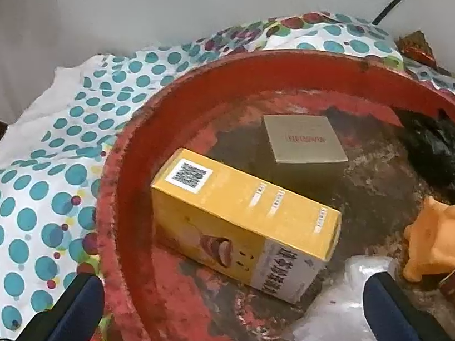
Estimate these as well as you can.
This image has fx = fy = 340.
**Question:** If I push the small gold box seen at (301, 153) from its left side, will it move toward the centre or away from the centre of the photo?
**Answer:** Away from the centre.

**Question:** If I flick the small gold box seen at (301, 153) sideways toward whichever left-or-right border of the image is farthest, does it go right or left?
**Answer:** Left.

